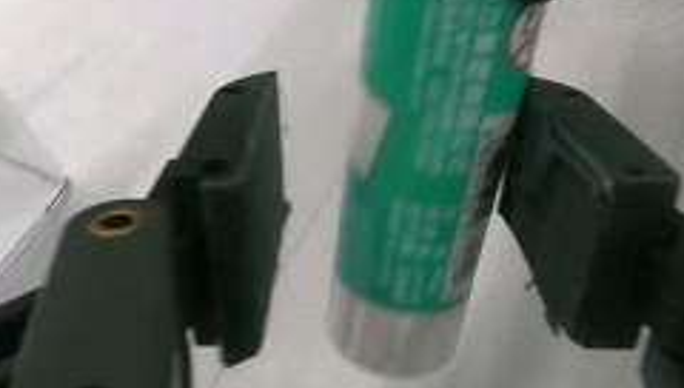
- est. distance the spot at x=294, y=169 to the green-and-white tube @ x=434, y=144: 0.108 metres
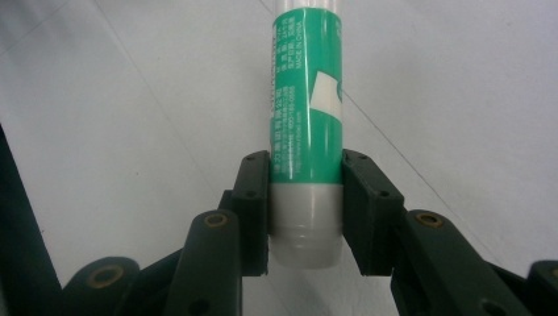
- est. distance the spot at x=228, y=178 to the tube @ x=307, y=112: 0.096 metres
